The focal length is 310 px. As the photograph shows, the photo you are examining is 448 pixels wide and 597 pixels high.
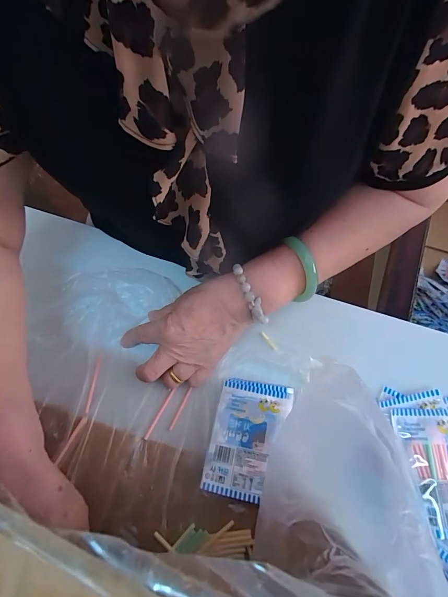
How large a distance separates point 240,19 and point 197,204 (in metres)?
0.130

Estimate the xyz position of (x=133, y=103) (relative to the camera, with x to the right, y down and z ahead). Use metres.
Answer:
(-0.056, -0.121, 0.193)

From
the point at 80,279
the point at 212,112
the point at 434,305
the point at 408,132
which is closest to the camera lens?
the point at 212,112

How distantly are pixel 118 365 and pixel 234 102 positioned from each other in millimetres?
284

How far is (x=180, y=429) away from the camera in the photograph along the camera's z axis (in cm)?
33.0

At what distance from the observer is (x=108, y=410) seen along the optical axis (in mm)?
334

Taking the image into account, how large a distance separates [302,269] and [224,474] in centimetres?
21.3

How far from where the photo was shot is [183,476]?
0.305 metres

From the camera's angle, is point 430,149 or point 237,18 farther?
point 430,149

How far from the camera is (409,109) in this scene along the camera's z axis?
225mm

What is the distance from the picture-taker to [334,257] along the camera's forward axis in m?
0.325

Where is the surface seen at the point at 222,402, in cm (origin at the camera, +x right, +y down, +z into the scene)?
(-0.1, 10.9, 32.9)

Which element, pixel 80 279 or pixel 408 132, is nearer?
pixel 408 132

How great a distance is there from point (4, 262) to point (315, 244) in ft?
1.010

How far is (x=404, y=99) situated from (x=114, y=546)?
289mm

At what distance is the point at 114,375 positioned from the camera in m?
0.350

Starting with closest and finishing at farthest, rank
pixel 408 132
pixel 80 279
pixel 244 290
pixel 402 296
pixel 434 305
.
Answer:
pixel 408 132 < pixel 244 290 < pixel 80 279 < pixel 402 296 < pixel 434 305

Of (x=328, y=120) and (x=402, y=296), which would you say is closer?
(x=328, y=120)

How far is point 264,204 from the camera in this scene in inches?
13.11

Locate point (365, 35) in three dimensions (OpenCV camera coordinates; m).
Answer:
(0.080, -0.150, 0.178)

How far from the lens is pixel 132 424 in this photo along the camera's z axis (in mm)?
331

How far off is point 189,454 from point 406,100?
0.351 m

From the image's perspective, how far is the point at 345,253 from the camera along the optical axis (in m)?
0.327
